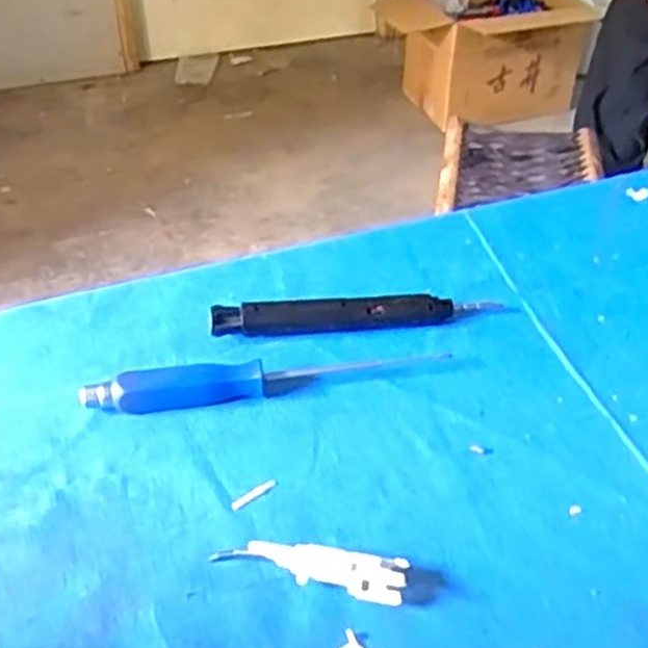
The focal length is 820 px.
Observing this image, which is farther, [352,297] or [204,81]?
[204,81]

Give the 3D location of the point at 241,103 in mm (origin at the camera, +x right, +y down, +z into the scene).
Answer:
(-215, -578, 2158)

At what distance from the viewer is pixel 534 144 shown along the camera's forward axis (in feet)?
4.408

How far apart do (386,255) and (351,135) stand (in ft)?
4.731

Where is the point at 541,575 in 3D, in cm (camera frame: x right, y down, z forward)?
(9.4, 10.9, 35.4)

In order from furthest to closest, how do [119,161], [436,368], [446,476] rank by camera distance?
1. [119,161]
2. [436,368]
3. [446,476]

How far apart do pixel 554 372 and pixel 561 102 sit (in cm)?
171.4

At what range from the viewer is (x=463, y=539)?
0.367 m

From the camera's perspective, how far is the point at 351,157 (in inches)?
74.65

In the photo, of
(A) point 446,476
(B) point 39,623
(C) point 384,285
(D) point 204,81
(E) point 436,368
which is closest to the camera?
(B) point 39,623

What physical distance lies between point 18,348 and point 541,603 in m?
0.303

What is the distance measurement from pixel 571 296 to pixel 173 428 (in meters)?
0.254

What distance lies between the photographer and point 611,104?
60.46 inches

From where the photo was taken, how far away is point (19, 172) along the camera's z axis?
1.802 metres

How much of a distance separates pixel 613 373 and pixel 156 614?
270mm

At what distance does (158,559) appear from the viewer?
0.362 m

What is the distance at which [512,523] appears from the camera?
37.4 cm

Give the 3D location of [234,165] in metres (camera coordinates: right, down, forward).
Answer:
(-0.205, -0.364, 1.898)

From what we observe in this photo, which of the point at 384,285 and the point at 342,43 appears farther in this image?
the point at 342,43

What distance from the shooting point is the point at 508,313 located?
1.600 ft

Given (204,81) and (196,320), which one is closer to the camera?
(196,320)

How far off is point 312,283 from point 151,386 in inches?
5.07

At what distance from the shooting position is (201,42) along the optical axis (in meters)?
2.214
